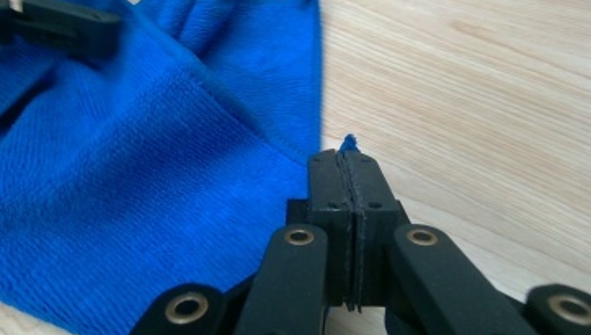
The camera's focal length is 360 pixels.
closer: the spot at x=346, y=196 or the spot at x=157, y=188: The spot at x=346, y=196
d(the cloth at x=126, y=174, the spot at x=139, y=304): 5.7 centimeters
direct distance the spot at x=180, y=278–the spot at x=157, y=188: 4.6 centimeters
